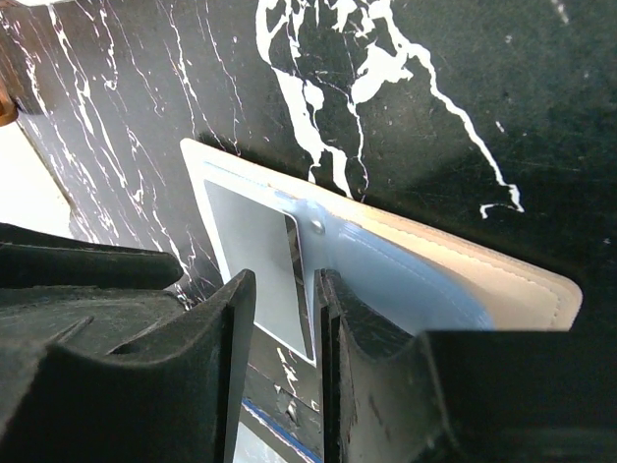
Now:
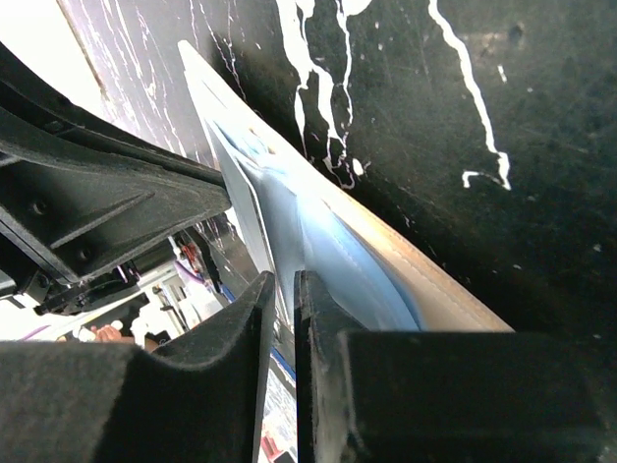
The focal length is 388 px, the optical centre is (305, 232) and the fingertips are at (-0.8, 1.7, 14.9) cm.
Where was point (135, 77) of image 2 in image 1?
[118, 187]
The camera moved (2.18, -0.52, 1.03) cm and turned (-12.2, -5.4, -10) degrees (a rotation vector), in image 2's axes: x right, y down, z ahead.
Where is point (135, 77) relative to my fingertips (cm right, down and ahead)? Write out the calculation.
Match in image 1: (118, 187)
Lens distortion: small
Without the rotation = (118, 187) rotated by (12.2, 5.4, 10) degrees = (170, 74)
Shift in x = 170 − 135 = 35 px
Pixels from centre = 170 − 305 = -135 px
Depth = (focal length × move right − pixels from centre × move ahead) ÷ shift = (388 × 2.18 − (-135) × 1.03) ÷ 35 = (845.84 − (-139.05)) ÷ 35 = 984.89 ÷ 35 = 28.1 cm
Right of the camera ≈ -12.5 cm
Down from the camera ≈ -11.4 cm
Offset = (right, down, depth) − fingertips = (-12.5, -11.4, 28.1) − (-0.8, 1.7, 14.9) = (-11.7, -13.1, 13.2) cm
Would the fingertips close on that exact spot? no
